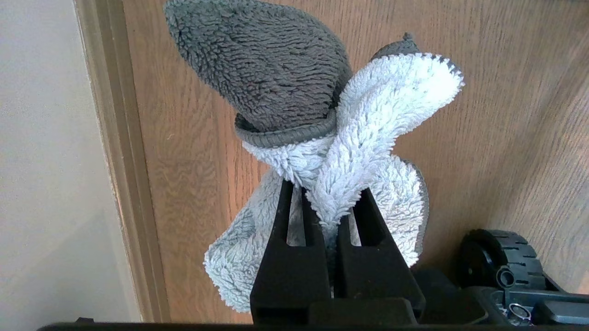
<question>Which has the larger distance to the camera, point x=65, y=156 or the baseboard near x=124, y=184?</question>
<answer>The baseboard near x=124, y=184</answer>
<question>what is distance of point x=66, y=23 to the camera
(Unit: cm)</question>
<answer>About 32.2 centimetres</answer>
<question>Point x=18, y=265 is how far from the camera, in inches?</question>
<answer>About 11.7 inches</answer>
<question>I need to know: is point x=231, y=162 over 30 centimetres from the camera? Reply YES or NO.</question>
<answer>YES</answer>
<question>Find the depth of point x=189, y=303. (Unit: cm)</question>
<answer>About 62.8 centimetres</answer>
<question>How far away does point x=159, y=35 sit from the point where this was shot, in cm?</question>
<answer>About 41.2 centimetres</answer>
